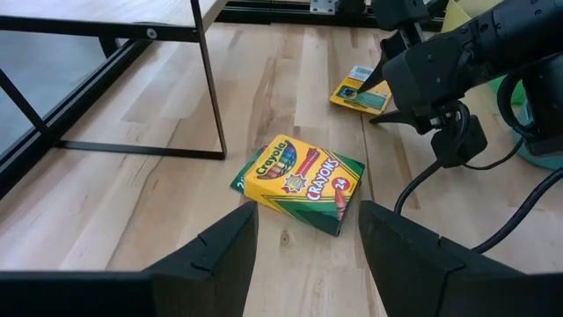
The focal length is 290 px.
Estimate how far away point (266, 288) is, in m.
0.220
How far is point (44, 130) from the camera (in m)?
0.312
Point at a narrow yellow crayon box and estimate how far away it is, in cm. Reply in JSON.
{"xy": [302, 179], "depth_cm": 26.4}
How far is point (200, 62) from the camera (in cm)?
46.3
